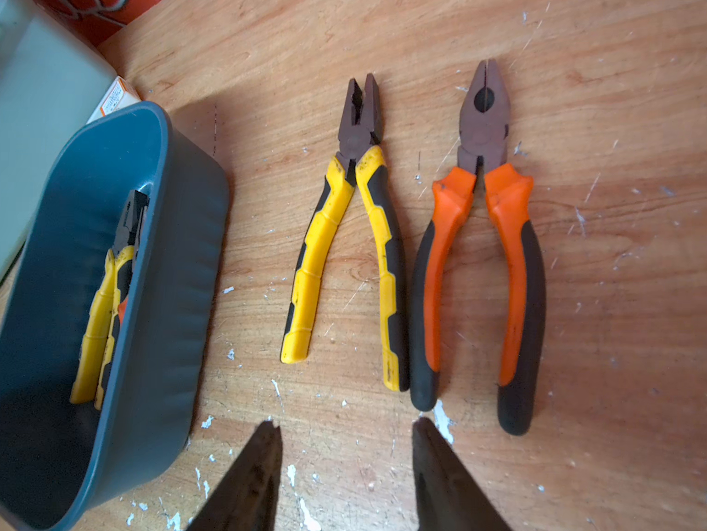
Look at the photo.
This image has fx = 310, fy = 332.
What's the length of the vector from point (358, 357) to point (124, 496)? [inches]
8.4 in
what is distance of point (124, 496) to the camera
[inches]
8.9 in
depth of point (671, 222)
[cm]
12.9 cm
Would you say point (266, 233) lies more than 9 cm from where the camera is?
Yes
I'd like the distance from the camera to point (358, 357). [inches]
6.8 in
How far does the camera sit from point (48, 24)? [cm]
30.2 cm
